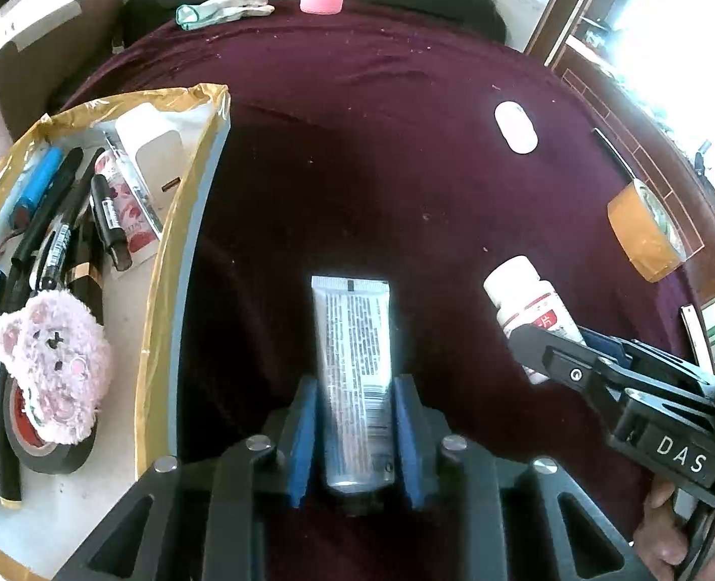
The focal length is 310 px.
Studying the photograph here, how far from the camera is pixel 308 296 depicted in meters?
0.143

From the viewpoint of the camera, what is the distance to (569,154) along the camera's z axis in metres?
0.287

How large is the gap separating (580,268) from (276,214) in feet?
0.726

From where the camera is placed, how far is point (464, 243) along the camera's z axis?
177mm

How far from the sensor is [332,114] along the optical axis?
21.7cm

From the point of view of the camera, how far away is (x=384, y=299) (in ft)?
0.455

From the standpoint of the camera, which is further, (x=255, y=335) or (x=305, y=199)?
(x=305, y=199)

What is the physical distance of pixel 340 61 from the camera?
0.899ft

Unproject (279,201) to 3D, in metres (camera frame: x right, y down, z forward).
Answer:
(-0.044, -0.051, 0.166)

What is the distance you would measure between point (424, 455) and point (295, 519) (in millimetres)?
64

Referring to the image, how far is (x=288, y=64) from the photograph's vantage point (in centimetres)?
25.7

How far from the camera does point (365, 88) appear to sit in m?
0.248

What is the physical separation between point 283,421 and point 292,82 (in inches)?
11.03

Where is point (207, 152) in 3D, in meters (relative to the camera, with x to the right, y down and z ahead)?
(-0.080, -0.075, 0.140)

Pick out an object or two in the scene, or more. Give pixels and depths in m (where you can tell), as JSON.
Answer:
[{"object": "silver tube", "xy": [354, 359], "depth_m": 0.119}, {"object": "tape-edged box", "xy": [169, 279], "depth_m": 0.102}, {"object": "maroon tablecloth", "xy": [402, 167], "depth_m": 0.199}, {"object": "bottle", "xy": [527, 303], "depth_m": 0.130}, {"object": "pink plush bear", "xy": [54, 363]}]

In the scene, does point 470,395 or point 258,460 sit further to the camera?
point 470,395

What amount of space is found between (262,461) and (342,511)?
5.3cm

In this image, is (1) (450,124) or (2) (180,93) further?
(1) (450,124)
